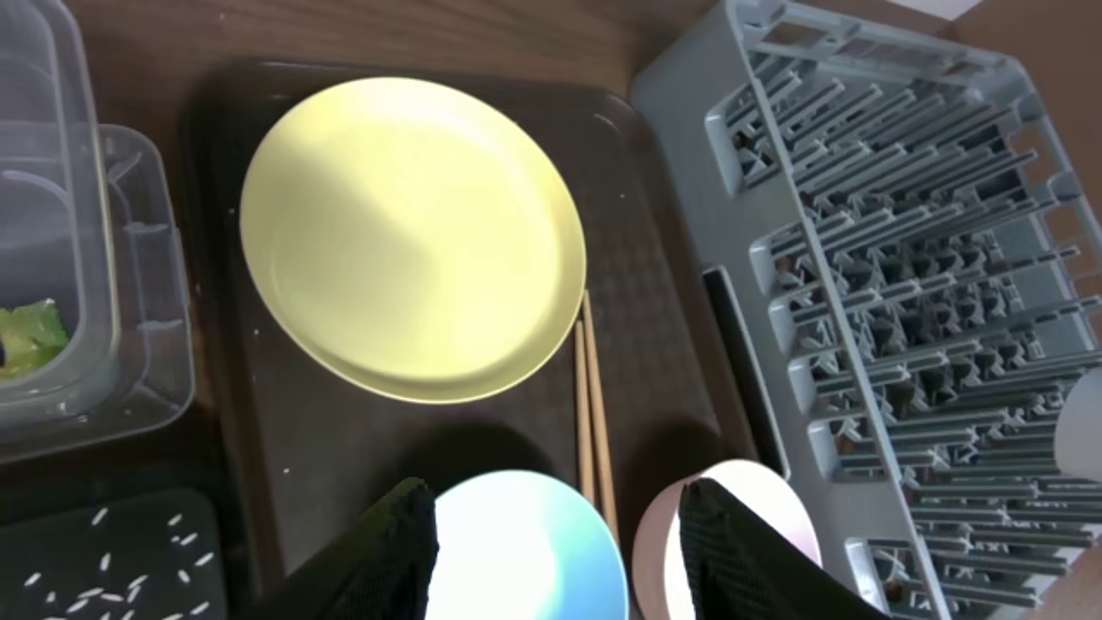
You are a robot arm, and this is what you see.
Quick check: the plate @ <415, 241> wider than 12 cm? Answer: yes
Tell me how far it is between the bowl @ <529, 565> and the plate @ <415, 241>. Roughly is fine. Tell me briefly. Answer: 18 cm or so.
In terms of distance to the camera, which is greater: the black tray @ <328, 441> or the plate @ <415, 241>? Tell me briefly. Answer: Probably the plate.
